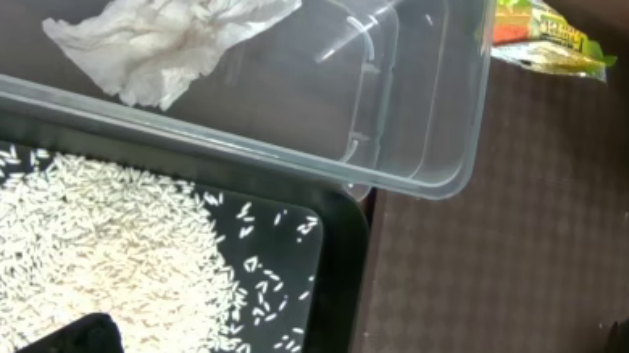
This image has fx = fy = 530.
Determine whether the snack wrapper must be displaced right or left in the image frame to align with the gripper.
[1] left
[2] right
1
After the gripper moves 200 mm in its pointing direction, are the fingertips short of the point level with the snack wrapper?
[1] No
[2] Yes
2
